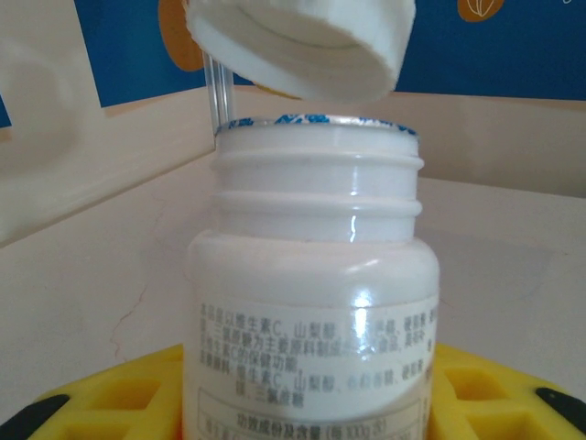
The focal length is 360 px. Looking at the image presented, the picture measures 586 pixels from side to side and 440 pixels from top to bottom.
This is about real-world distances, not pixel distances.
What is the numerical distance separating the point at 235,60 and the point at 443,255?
0.360 m

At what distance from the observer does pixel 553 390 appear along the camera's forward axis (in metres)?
0.061

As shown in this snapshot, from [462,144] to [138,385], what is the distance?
2.089 ft

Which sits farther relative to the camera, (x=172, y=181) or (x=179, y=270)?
(x=172, y=181)

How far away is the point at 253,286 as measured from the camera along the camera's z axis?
0.049 meters

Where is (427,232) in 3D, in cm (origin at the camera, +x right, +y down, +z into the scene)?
(16.0, 1.6, 43.1)

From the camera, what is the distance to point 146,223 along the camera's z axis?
46.8 cm

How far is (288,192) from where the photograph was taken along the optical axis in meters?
0.051

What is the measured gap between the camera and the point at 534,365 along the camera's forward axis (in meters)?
0.256

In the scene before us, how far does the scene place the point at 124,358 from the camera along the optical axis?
270 millimetres

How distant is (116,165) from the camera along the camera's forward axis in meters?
0.564

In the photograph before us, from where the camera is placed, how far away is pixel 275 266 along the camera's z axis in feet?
0.159

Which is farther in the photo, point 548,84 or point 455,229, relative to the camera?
point 548,84

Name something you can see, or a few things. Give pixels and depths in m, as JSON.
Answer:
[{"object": "bottle", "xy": [311, 302], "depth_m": 0.048}]

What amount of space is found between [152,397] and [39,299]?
34.1 centimetres

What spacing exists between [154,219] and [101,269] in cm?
11.6

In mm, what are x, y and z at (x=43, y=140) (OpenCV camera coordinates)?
(-322, -101, 459)

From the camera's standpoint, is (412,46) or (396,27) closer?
(396,27)
